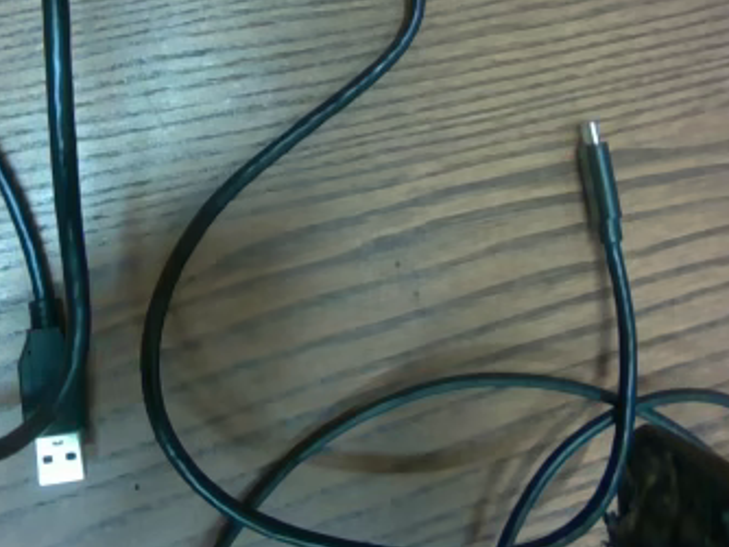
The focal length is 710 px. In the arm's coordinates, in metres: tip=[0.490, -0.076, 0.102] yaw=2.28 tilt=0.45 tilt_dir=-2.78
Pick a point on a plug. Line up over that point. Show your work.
Plug: at (60, 467)
Where the gripper would land: (220, 321)
Gap right in the picture ≈ -0.043 m
Gap up in the picture ≈ -0.036 m
Picture right, in the arm's axes = (cos(yaw), sin(yaw)) = (cos(2.28), sin(2.28)) = (-0.651, 0.759)
Picture up, in the arm's axes = (-sin(yaw), cos(yaw)) = (-0.759, -0.651)
Move = gap right * picture right + gap up * picture up = -0.043 * (-0.651, 0.759) + (-0.036) * (-0.759, -0.651) = (0.055, -0.009) m
New position = tip + move = (0.490, -0.076) + (0.055, -0.009) = (0.545, -0.085) m
Length of the move = sqrt(0.055^2 + (-0.009)^2) = 0.056 m
Lined up before moving (within 0.02 m)? 0.056 >= 0.02, so no
